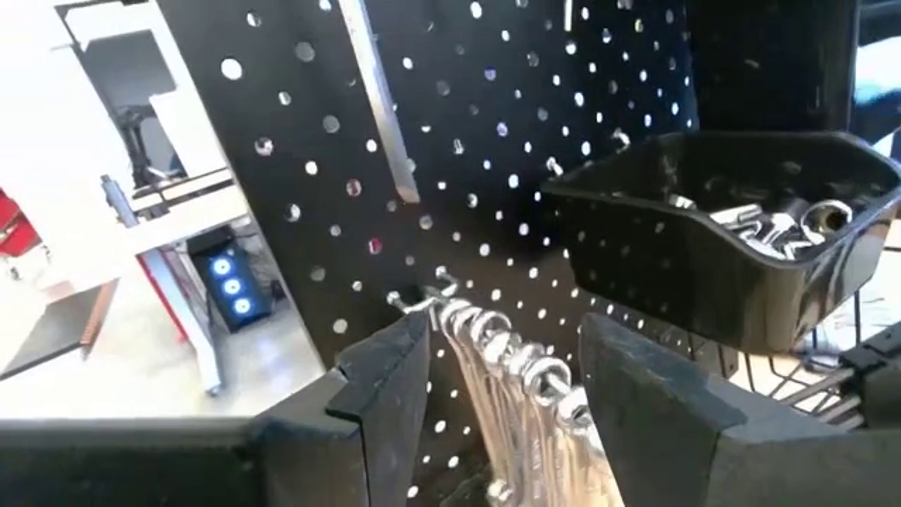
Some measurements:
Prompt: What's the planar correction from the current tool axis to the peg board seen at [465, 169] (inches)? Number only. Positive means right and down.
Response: [-0.2, -0.9]

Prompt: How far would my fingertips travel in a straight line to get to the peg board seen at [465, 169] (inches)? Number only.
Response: 4.5

